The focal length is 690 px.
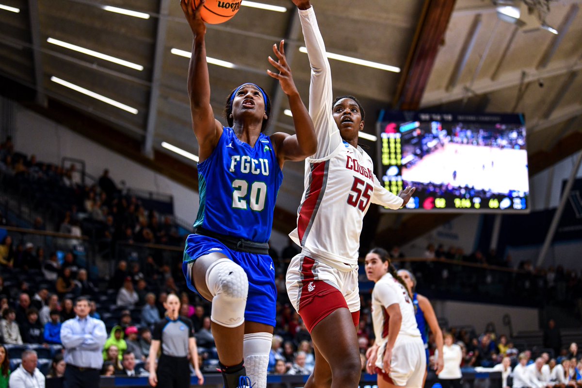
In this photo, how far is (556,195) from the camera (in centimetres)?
2756

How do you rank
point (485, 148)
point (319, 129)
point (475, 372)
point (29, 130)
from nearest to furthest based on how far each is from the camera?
point (319, 129) → point (475, 372) → point (485, 148) → point (29, 130)

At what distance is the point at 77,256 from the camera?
16078 millimetres

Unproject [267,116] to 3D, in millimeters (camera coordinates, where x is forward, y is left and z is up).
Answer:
(4273, 145, 475)

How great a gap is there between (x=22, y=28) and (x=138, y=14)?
15.1 ft

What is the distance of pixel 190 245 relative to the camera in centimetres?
378

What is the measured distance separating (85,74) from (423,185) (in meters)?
10.9

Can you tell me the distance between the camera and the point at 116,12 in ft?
55.9

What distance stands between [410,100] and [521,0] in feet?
11.4

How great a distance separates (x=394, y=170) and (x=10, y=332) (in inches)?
335

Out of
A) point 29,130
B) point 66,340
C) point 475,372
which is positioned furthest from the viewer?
point 29,130

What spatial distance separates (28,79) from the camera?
22516 mm

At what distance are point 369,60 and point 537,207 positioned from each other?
554 inches

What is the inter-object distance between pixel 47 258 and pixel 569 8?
13684 millimetres

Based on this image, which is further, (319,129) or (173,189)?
(173,189)

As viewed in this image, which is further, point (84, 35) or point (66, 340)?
point (84, 35)

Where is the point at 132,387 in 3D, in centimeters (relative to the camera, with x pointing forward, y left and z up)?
(854, 195, -238)

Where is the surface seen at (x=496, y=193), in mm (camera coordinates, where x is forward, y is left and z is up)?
(15758, -4662, 11)

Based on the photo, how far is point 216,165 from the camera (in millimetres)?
3854

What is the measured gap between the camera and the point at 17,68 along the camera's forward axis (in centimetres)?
2191

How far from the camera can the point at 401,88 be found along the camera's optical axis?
17.1 metres

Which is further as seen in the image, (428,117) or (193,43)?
(428,117)

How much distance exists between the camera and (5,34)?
19766 mm
